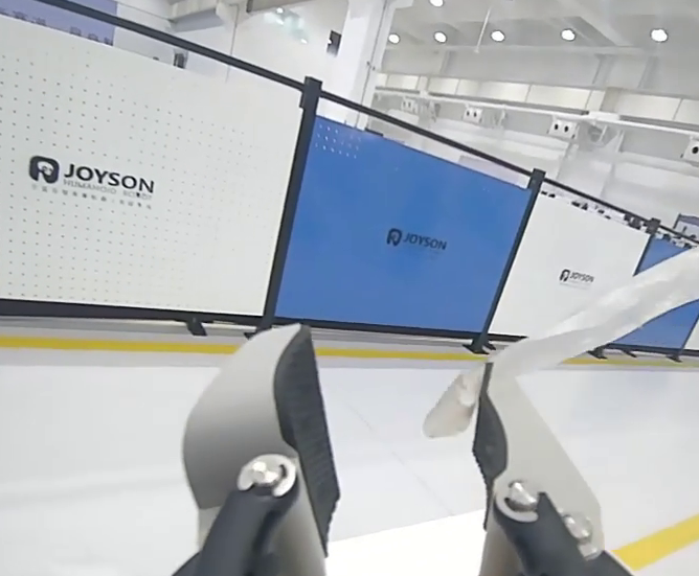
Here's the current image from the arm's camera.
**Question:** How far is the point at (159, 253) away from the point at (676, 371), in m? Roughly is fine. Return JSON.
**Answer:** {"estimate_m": 4.2}

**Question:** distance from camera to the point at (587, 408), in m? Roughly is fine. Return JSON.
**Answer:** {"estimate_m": 2.8}

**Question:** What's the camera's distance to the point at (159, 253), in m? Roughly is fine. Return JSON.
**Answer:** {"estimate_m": 2.1}

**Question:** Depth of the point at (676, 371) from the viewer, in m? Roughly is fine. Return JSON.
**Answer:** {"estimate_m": 4.1}

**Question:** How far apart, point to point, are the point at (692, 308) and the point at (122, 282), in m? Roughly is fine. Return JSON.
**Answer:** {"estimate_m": 4.5}

